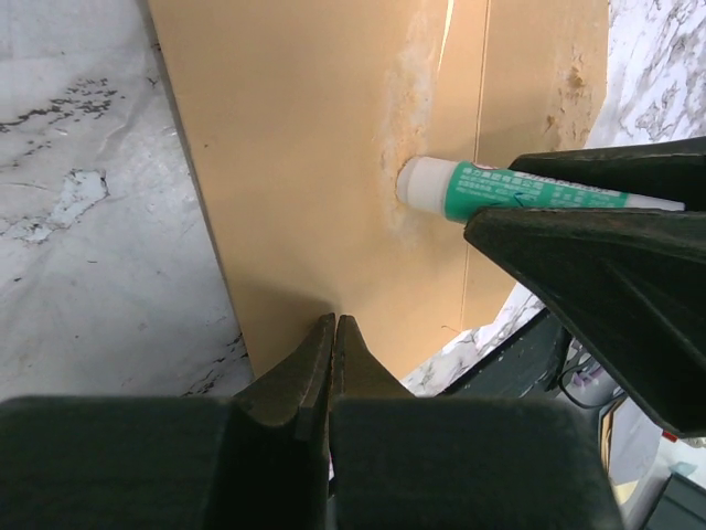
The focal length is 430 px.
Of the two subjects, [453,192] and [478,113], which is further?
[478,113]

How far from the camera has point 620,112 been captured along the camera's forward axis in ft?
0.859

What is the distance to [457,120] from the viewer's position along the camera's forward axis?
0.508ft

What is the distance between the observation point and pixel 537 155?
13.4 centimetres

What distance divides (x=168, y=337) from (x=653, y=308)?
0.123 m

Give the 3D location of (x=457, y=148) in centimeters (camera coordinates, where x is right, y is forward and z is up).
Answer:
(3.8, 16.1, 4.5)

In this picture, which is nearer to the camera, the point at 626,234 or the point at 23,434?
the point at 23,434

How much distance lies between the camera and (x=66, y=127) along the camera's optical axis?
0.081 metres

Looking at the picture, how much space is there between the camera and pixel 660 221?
0.096m

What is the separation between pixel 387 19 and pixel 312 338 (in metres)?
0.090

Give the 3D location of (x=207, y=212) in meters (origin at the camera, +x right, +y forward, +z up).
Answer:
(-0.037, 0.107, 0.014)

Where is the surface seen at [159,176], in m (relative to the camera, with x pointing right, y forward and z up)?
(-0.044, 0.096, 0.021)

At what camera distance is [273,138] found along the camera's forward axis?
0.111m

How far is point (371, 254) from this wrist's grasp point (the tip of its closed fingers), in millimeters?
27

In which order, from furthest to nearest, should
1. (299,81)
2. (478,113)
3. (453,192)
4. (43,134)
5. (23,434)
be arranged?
(478,113), (453,192), (299,81), (43,134), (23,434)

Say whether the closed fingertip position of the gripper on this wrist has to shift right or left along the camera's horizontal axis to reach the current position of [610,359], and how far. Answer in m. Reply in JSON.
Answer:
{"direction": "right", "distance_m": 0.079}

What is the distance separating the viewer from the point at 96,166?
3.42 inches

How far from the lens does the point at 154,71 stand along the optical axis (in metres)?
0.087

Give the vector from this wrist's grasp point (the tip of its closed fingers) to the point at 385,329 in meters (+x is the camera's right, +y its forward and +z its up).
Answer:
(0.018, 0.028, -0.005)

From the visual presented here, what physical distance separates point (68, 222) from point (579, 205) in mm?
121

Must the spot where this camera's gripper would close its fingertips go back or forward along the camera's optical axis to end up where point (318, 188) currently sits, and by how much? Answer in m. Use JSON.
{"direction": "back", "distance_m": 0.023}

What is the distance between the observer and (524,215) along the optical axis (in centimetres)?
11.6

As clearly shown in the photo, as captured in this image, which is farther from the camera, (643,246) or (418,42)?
(418,42)

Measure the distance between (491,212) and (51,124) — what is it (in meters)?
0.104

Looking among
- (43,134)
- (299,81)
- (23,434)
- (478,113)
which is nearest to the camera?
(23,434)

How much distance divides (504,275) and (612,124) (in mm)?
123
